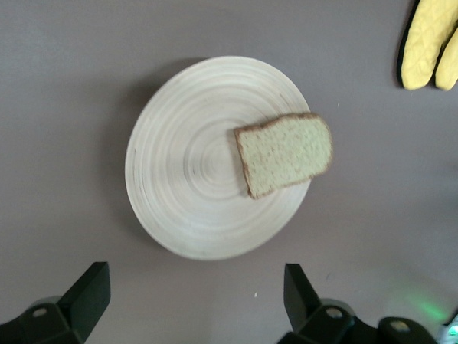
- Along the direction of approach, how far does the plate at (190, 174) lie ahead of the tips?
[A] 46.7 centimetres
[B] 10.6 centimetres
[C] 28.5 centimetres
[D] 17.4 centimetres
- C
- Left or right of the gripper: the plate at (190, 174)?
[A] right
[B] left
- B
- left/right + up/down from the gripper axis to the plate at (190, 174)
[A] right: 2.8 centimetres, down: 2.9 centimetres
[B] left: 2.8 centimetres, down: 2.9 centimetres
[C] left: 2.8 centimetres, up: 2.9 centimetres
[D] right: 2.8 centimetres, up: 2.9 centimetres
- C
